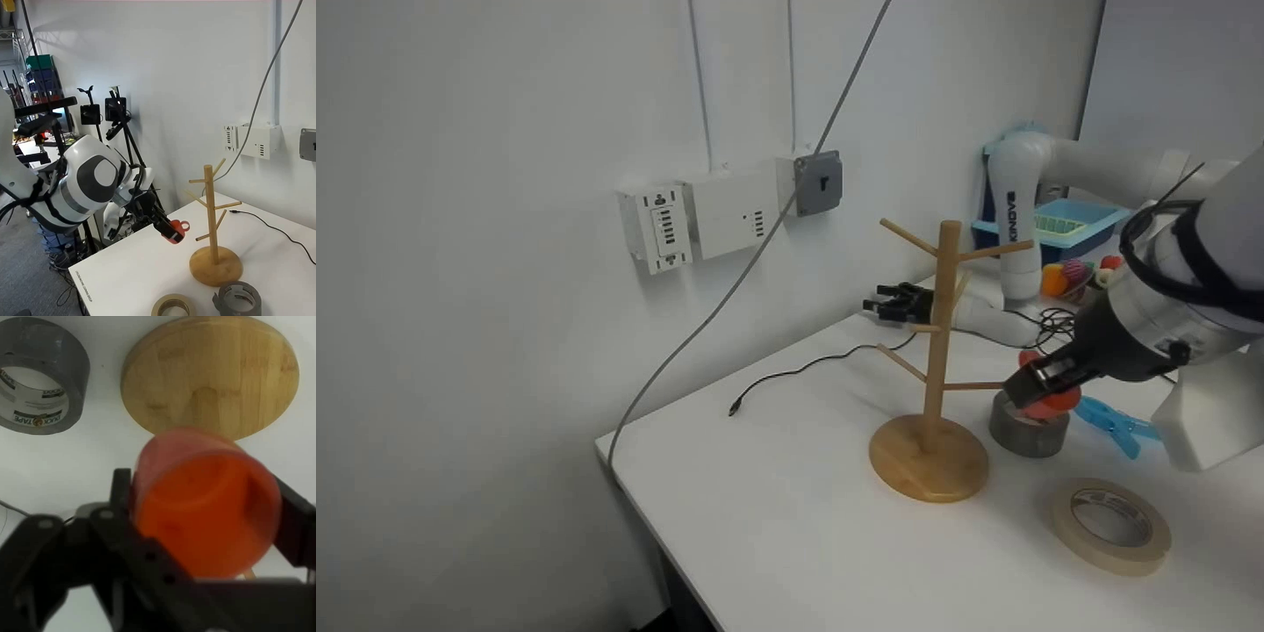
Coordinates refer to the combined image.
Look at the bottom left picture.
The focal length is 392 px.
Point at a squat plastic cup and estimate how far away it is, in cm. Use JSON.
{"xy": [207, 509], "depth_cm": 17.2}
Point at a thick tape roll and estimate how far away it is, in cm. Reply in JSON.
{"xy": [37, 343], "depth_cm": 30.4}
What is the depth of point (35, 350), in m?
0.302
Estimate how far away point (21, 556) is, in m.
0.102
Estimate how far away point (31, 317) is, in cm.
33.1
